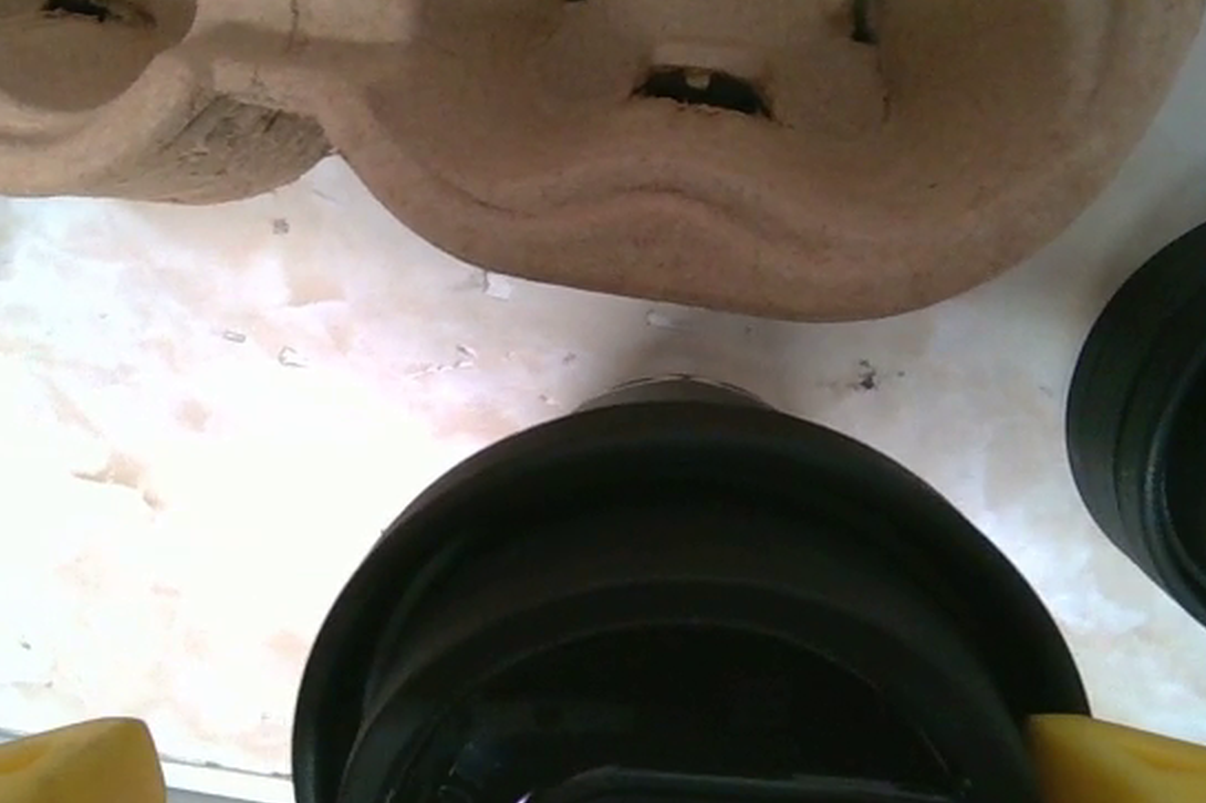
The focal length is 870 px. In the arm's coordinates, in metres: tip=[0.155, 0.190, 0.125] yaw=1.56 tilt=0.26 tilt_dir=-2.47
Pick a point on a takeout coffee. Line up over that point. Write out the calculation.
Takeout coffee: at (691, 647)
Where the gripper would land: (586, 760)
Error right in the image ≈ 0.011 m
Error up in the image ≈ 0.015 m
Image right, in the arm's axes = (cos(yaw), sin(yaw)) = (cos(1.56), sin(1.56)) = (0.011, 1.000)
Image up, in the arm's axes = (-sin(yaw), cos(yaw)) = (-1.000, 0.011)
Move = error right * image right + error up * image up = 0.011 * (0.011, 1.000) + 0.015 * (-1.000, 0.011) = (-0.015, 0.011) m
New position = tip + move = (0.155, 0.190) + (-0.015, 0.011) = (0.140, 0.201) m
Length of the move = sqrt((-0.015)^2 + 0.011^2) = 0.019 m
Lined up before the move (within 0.02 m)? 0.019 < 0.02, so yes
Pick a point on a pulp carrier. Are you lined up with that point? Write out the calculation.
Pulp carrier: at (538, 138)
Where the gripper would land: (586, 760)
Error right in the image ≈ -0.014 m
Error up in the image ≈ 0.067 m
Image right, in the arm's axes = (cos(yaw), sin(yaw)) = (cos(1.56), sin(1.56)) = (0.011, 1.000)
Image up, in the arm's axes = (-sin(yaw), cos(yaw)) = (-1.000, 0.011)
Move = error right * image right + error up * image up = -0.014 * (0.011, 1.000) + 0.067 * (-1.000, 0.011) = (-0.067, -0.013) m
New position = tip + move = (0.155, 0.190) + (-0.067, -0.013) = (0.088, 0.177) m
Length of the move = sqrt((-0.067)^2 + (-0.013)^2) = 0.068 m
Lined up (within 0.02 m)? 0.068 >= 0.02, so no
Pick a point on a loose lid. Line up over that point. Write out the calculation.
Loose lid: at (1200, 447)
Where the gripper would land: (586, 760)
Error right in the image ≈ 0.098 m
Error up in the image ≈ 0.016 m
Image right, in the arm's axes = (cos(yaw), sin(yaw)) = (cos(1.56), sin(1.56)) = (0.011, 1.000)
Image up, in the arm's axes = (-sin(yaw), cos(yaw)) = (-1.000, 0.011)
Move = error right * image right + error up * image up = 0.098 * (0.011, 1.000) + 0.016 * (-1.000, 0.011) = (-0.015, 0.098) m
New position = tip + move = (0.155, 0.190) + (-0.015, 0.098) = (0.140, 0.288) m
Length of the move = sqrt((-0.015)^2 + 0.098^2) = 0.099 m
Lined up before the move (within 0.02 m)? 0.099 >= 0.02, so no
